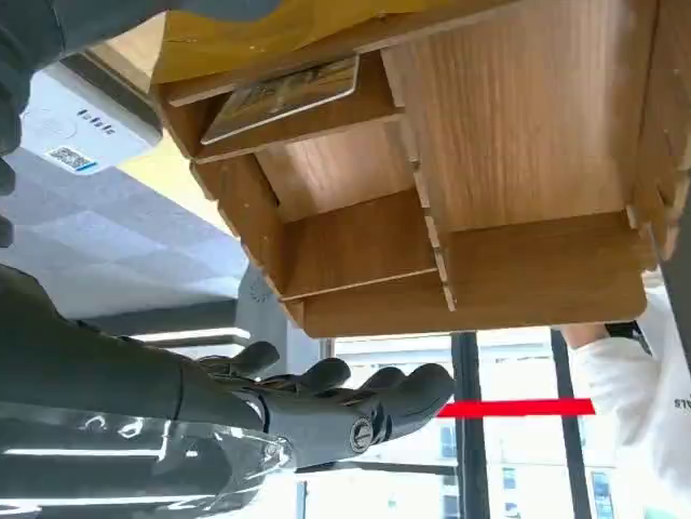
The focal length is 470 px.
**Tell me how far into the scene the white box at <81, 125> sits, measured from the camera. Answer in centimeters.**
From where the picture was taken, the white box at <81, 125> is about 27.2 centimeters away.

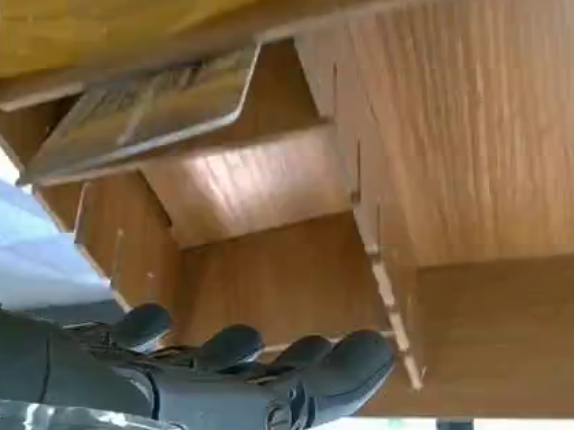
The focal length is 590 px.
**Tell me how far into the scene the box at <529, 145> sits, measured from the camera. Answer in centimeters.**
From where the picture was taken, the box at <529, 145> is about 20.6 centimeters away.

